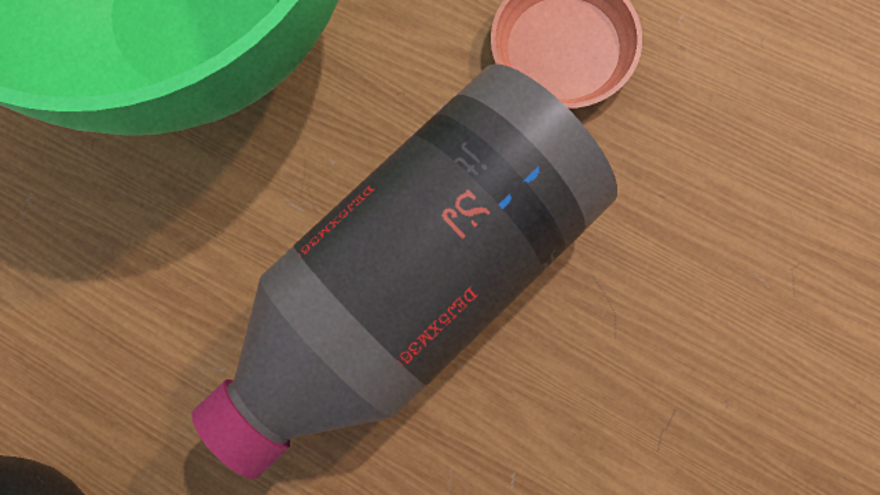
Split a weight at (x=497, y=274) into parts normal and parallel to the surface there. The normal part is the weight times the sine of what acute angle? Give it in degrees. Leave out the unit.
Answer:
42
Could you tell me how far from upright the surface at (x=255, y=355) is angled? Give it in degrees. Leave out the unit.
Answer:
48
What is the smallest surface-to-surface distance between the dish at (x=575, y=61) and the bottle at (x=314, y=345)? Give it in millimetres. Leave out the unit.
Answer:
13
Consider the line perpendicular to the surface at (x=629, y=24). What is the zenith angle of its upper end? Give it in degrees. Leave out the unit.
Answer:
57
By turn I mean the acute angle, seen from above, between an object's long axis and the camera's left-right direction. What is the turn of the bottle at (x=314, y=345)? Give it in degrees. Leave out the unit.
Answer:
44
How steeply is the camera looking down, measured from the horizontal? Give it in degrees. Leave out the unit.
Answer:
79
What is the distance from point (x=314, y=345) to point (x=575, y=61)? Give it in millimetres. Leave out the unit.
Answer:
155
